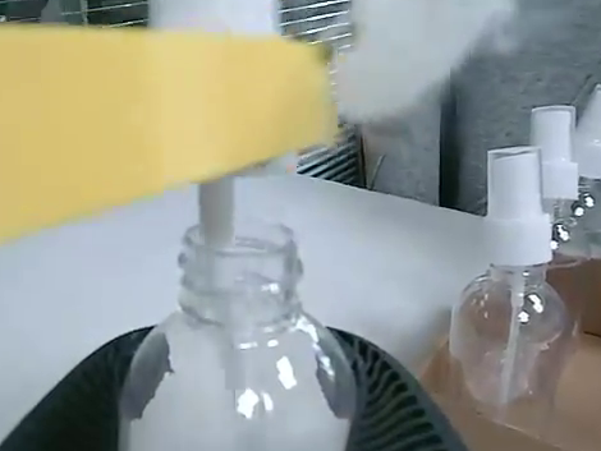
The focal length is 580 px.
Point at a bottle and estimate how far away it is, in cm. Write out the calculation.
Location: (238, 400)
Opposite edges: (124, 388), (354, 388)
Apparent span = 354 - 124 = 230 px
True span: about 4.1 cm
Distance from the camera = focal length * true span / apparent span = 580 * 4.1 / 230 = 10.3 cm
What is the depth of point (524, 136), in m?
0.443
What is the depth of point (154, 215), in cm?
51.7
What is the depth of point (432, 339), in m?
0.353
